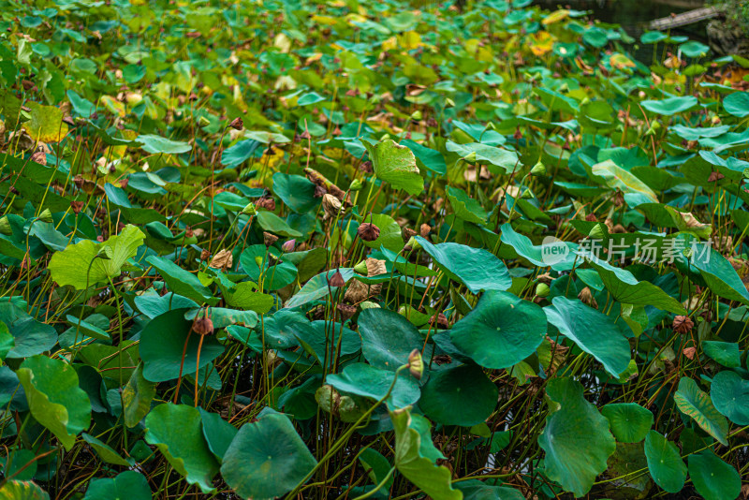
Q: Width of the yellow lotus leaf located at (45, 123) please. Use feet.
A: About 0.9 feet, judging by the image.
